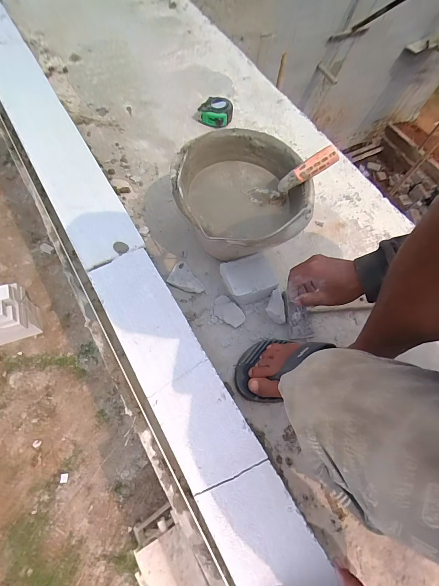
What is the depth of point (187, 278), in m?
0.59
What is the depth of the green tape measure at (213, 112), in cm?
78.0
